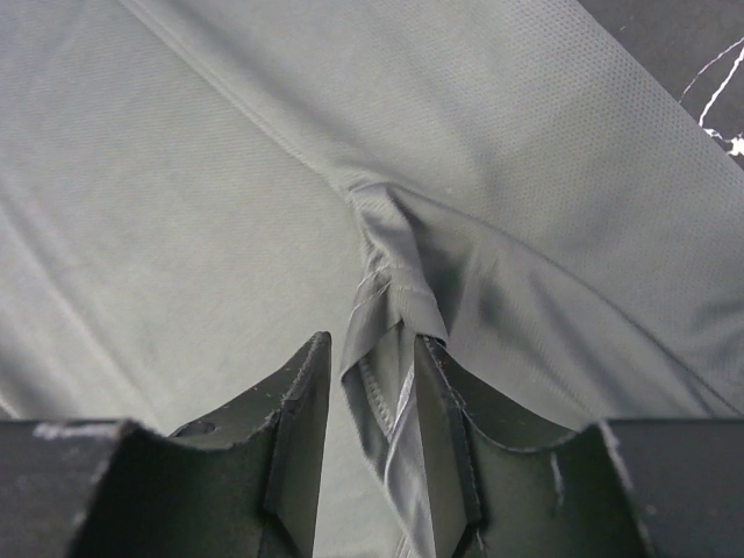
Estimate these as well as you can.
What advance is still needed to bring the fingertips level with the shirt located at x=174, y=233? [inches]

2.7 in

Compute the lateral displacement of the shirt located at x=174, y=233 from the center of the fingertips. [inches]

left: 3.5 in

